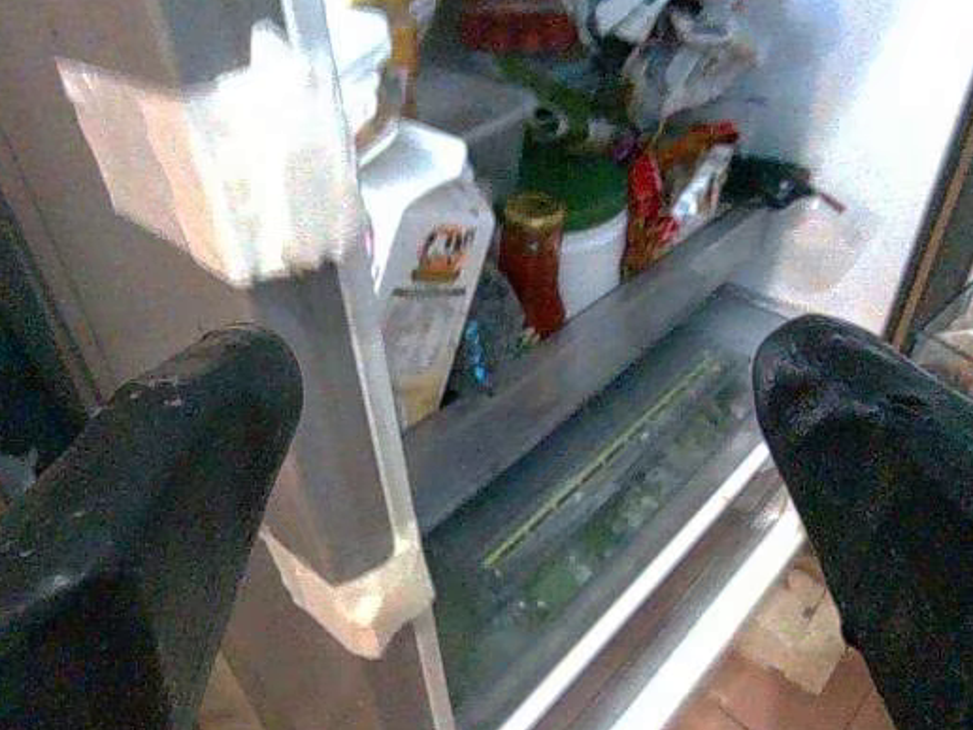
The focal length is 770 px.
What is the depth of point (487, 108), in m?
0.48
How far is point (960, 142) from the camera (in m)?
0.52
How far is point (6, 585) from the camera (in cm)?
5.6
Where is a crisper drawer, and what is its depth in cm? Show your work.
Pixel: (545, 564)
Edges: (526, 454), (666, 578)
Apparent size = √((666 − 526)² + (578 − 454)²) = 187 px
Real size ≈ 12.9 cm
Depth = focal length × real size ÷ apparent size = 770 × 12.9 ÷ 187 = 53.1 cm
